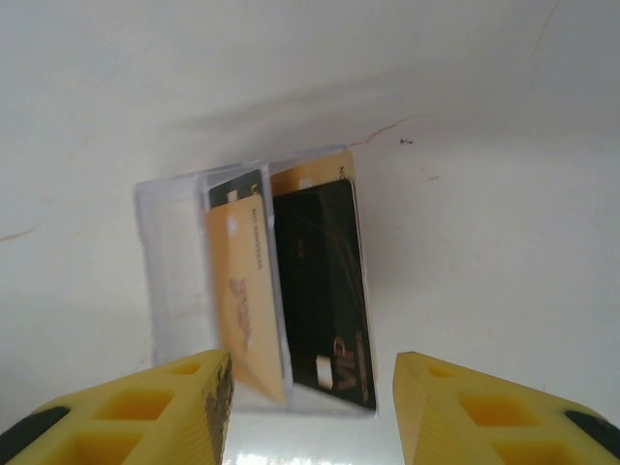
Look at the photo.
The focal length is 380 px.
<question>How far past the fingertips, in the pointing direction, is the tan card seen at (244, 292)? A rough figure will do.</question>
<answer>0.07 meters</answer>
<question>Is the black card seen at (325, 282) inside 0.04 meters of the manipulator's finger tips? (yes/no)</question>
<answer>No</answer>
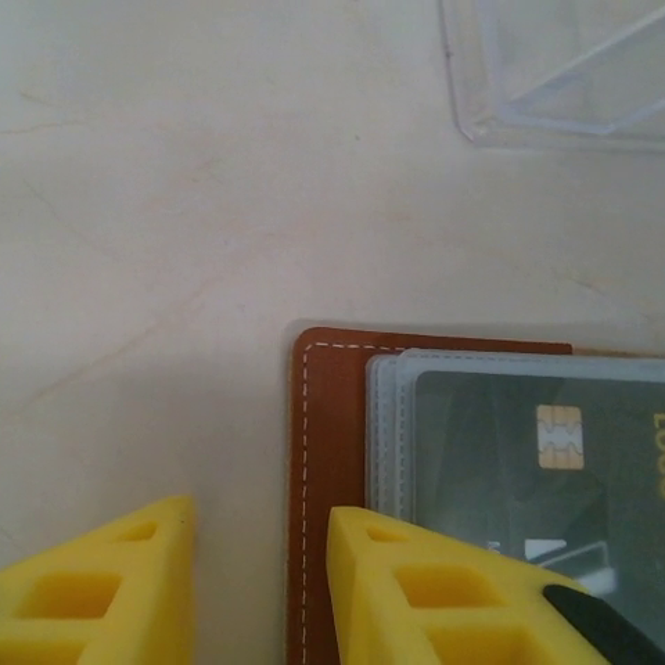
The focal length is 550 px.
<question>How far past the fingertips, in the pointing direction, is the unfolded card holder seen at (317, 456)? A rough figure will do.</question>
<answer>0.01 meters</answer>
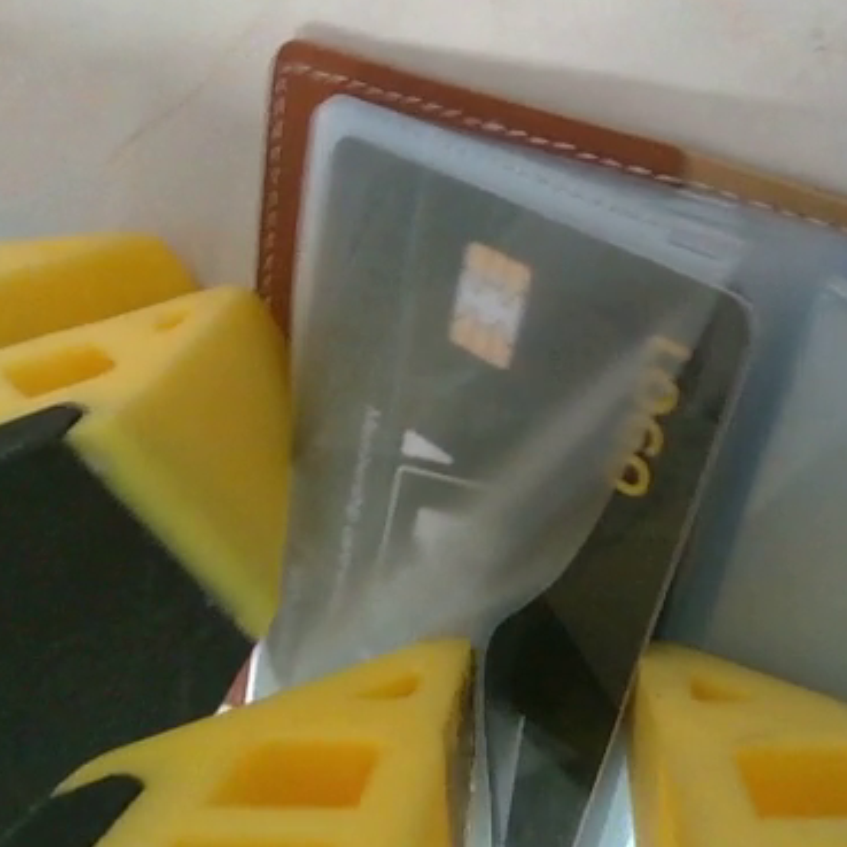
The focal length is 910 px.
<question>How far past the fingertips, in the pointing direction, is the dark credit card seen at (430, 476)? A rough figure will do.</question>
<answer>0.02 meters</answer>
